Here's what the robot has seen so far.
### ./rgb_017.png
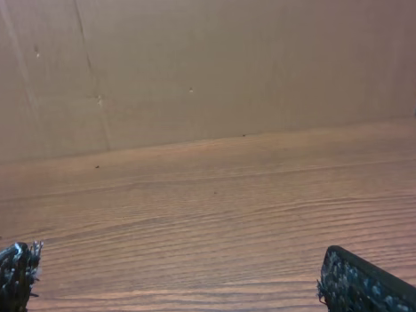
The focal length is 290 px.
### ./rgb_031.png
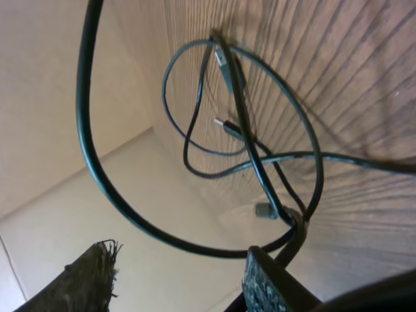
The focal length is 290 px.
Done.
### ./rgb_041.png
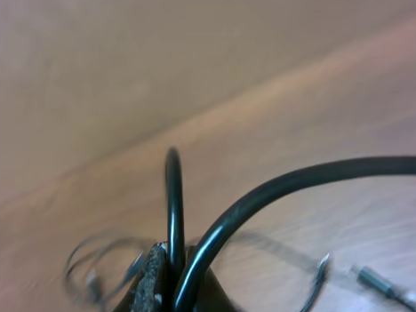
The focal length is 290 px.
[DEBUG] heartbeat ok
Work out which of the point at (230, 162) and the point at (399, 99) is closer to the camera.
It looks like the point at (399, 99) is nearer.
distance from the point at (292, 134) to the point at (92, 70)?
About 34.3 cm apart.
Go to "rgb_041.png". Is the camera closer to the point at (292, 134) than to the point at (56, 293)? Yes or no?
Yes.
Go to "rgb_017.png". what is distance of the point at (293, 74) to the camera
It's about 60.5 cm away.
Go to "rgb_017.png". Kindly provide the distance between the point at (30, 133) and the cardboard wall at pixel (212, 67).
Estimated: 42.4 cm.
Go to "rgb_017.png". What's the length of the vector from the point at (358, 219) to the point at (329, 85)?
It comes to 34.2 cm.
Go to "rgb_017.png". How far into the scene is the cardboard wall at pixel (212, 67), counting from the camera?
I'd say 58.5 cm.
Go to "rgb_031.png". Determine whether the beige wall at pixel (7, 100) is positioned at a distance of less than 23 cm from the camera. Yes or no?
No.
